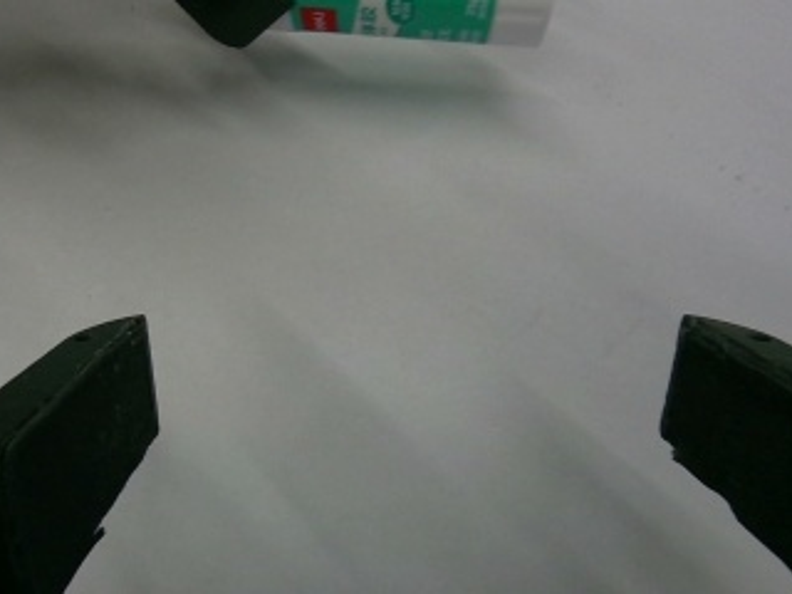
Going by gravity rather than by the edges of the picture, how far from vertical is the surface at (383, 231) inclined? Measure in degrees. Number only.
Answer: 90
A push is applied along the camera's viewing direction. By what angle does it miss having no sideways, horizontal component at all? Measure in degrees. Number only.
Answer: 29
